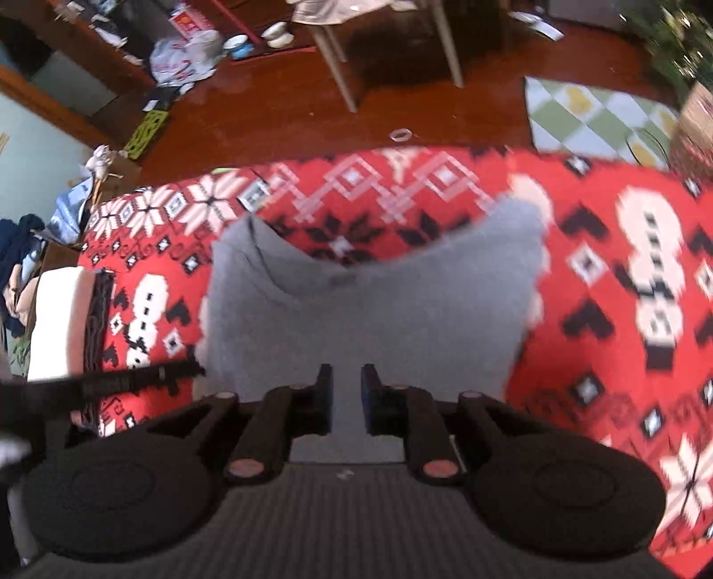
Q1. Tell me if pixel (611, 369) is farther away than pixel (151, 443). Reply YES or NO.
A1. YES

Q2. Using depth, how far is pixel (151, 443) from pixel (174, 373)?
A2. 22.3 cm

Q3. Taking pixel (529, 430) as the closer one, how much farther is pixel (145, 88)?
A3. 155.1 cm

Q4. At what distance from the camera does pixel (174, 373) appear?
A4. 25.1 cm

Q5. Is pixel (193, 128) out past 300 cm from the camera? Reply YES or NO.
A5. NO

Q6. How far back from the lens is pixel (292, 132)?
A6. 105.6 cm

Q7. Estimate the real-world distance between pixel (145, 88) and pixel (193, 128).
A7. 90.5 cm

